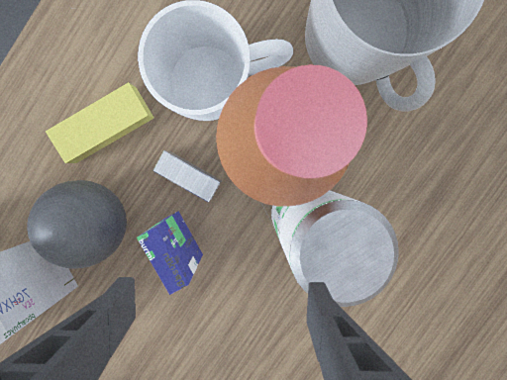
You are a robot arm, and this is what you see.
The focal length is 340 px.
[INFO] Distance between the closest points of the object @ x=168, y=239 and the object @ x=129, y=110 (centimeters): 7.7
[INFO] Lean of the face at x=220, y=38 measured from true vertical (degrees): 5
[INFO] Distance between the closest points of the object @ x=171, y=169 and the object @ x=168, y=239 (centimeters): 2.3
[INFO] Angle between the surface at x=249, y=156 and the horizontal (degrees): 66
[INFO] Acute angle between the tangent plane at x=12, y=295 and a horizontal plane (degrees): 90
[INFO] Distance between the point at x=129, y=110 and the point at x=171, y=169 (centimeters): 5.8
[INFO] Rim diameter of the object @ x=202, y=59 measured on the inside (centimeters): 6.4
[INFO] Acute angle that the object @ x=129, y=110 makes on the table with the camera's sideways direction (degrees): 30
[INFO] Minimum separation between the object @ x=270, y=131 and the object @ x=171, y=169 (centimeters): 1.6
